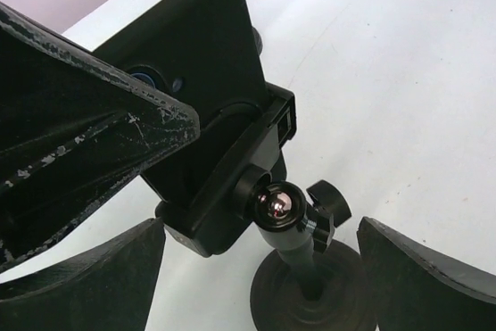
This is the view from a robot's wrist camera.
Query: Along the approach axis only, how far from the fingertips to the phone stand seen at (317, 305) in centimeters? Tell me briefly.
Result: Approximately 3.0cm.
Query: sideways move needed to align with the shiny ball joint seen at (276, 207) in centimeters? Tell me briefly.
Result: 0.8cm right, approximately.
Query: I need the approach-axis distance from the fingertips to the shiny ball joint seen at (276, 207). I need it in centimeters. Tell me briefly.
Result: The shiny ball joint seen at (276, 207): 1.6cm.
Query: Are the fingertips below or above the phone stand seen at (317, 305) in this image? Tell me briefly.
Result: The fingertips appear above the phone stand seen at (317, 305) in the image.
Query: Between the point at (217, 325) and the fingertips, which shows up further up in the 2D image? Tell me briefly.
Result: The fingertips are further up in the 2D image.
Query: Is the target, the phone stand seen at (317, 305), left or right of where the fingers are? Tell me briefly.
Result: It's right for the phone stand seen at (317, 305).
